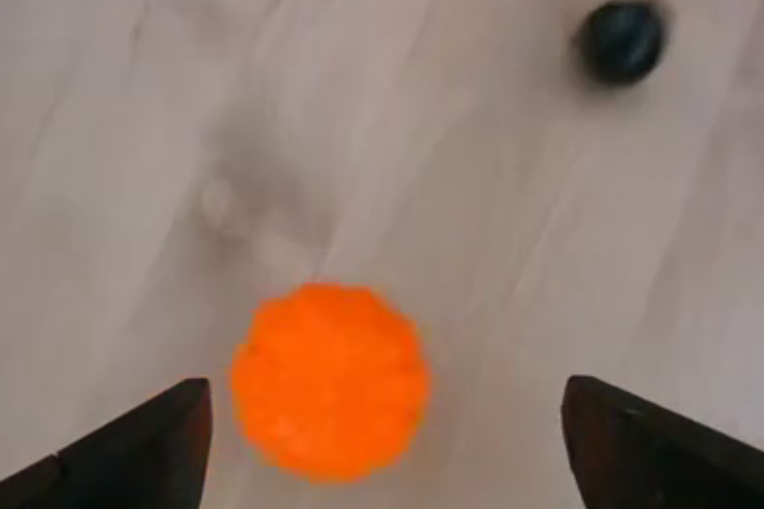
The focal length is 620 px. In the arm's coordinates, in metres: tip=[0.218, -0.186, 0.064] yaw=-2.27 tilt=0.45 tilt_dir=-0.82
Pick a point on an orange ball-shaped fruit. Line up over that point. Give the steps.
Orange ball-shaped fruit: pixel (329, 377)
Where the gripper would land: (346, 391)
Offset right in the image ~ -0.004 m
Offset up in the image ~ 0.003 m
Image right, in the arm's axes = (cos(yaw), sin(yaw)) = (cos(-2.27), sin(-2.27)) = (-0.644, -0.765)
Image up, in the arm's axes = (-sin(yaw), cos(yaw)) = (0.765, -0.644)
Move = offset right * image right + offset up * image up = -0.004 * (-0.644, -0.765) + 0.003 * (0.765, -0.644) = (0.005, 0.001) m
Goal = tip + move = (0.218, -0.186) + (0.005, 0.001) = (0.223, -0.185) m
Distance to move = sqrt(0.005**2 + 0.001**2) = 0.005 m
Lined up before moving (within 0.02 m)? 0.005 < 0.02, so yes
